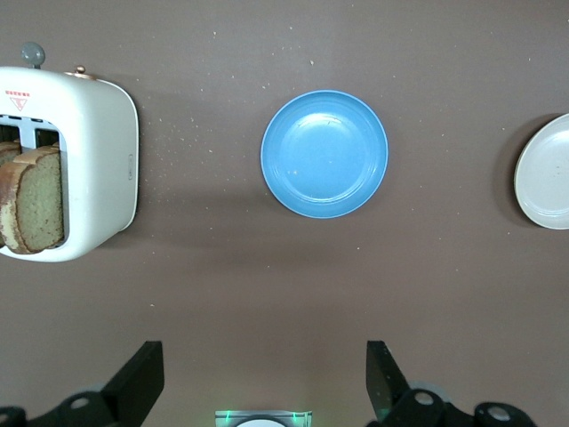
(1) Would carrying the slice to the blue plate at (324, 141) move it farther from the camera or closer to the camera?
Solution: farther
(2) Should the gripper move right or left so that it ends up closer to the blue plate at (324, 141)?
Solution: right
(3) hand right of the slice? Write 1 for yes and 0 for no.
Solution: 1
(4) Horizontally, relative to the white toaster, is the blue plate at (324, 141) left or right in the picture?
Solution: right
(5) gripper goes 22 in forward, fingertips short of the white toaster? Write 1 for yes and 0 for no.
Solution: 0
(6) To get to the white toaster, does the slice need to travel up or down in the frame?
Solution: up
